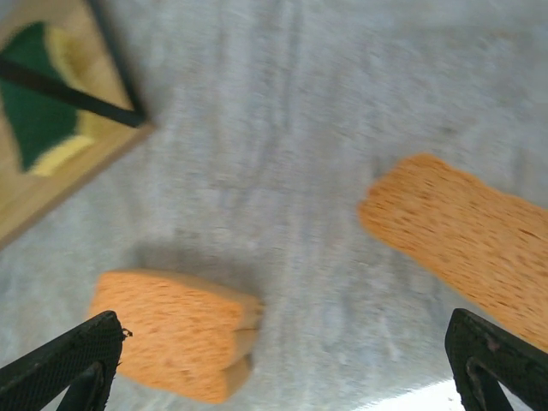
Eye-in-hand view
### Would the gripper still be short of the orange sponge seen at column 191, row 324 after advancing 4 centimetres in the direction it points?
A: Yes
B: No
A

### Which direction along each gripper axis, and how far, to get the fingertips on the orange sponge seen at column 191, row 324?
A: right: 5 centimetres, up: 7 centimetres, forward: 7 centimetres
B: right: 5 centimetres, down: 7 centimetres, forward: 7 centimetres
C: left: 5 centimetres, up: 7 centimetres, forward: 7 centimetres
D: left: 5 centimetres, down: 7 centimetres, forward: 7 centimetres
D

